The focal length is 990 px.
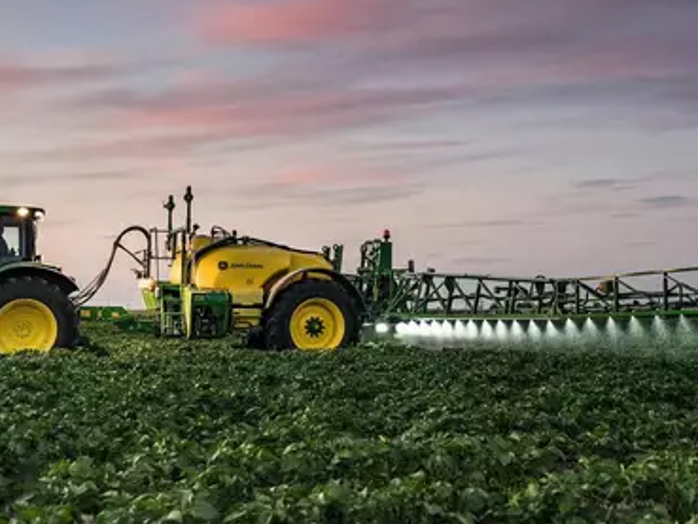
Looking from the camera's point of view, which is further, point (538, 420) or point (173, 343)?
point (173, 343)

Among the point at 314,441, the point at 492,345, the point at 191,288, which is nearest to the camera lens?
the point at 314,441

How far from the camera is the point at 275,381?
499 inches

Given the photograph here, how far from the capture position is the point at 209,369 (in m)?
13.7

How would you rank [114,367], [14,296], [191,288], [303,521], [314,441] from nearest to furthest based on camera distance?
[303,521]
[314,441]
[114,367]
[14,296]
[191,288]

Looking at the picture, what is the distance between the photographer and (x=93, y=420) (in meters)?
9.06

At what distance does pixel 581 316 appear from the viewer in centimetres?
2425

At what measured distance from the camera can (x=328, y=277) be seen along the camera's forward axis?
1933cm

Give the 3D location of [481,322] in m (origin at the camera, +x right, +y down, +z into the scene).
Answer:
(3.57, 1.62, 26.59)

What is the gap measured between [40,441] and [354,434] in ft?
8.17

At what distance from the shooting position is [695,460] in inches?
256

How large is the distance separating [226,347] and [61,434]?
968cm

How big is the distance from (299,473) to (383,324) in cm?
1658

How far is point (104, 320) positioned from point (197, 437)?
38.4ft

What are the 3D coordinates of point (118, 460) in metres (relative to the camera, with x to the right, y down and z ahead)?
(-1.70, 1.46, 7.57)

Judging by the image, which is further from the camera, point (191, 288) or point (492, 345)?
point (492, 345)

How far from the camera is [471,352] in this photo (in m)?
19.2

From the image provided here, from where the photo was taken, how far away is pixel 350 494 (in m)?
5.61

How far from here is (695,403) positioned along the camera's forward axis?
36.3 feet

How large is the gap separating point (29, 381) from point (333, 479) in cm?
696

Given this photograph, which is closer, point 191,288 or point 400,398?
point 400,398

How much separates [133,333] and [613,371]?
37.4 feet

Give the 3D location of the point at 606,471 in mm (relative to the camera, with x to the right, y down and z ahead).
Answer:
(1582, 1286, 6106)
